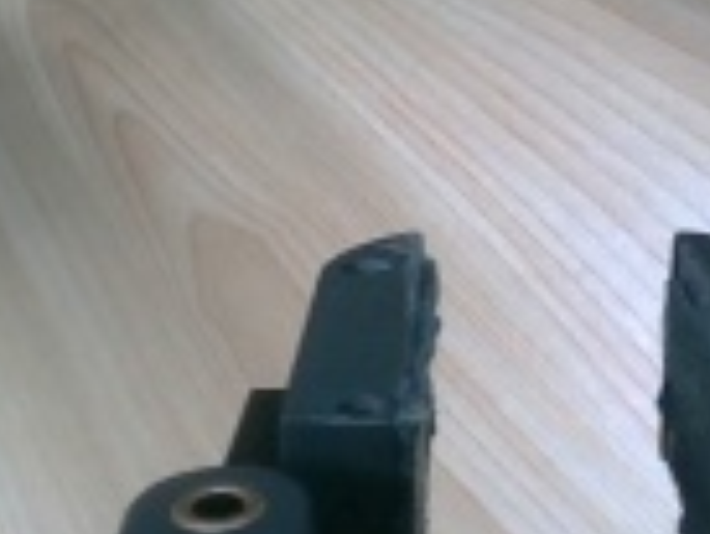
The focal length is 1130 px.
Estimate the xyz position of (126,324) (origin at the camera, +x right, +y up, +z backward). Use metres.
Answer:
(-0.058, -0.015, -0.295)

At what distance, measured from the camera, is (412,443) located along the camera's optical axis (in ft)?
0.248

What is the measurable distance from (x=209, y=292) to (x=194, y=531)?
0.726ft

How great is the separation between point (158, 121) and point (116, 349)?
0.259 feet

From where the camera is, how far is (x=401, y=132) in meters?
0.294

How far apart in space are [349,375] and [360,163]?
21.6 centimetres

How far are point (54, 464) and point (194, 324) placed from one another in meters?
0.047

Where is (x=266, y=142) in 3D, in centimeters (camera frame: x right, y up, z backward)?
(-2.3, 3.4, -31.2)

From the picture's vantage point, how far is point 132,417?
0.276m

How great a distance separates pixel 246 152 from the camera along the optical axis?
31.4 centimetres

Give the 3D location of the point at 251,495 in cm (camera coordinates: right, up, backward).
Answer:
(-0.6, -1.4, -7.2)

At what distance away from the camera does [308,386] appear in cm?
8.0

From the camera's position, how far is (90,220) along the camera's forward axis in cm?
32.5

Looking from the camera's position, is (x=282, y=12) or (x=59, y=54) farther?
(x=59, y=54)

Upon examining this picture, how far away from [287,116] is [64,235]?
0.235 ft

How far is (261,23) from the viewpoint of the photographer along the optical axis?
1.131 ft

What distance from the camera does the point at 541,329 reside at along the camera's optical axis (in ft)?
0.792

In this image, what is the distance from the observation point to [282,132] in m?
0.313
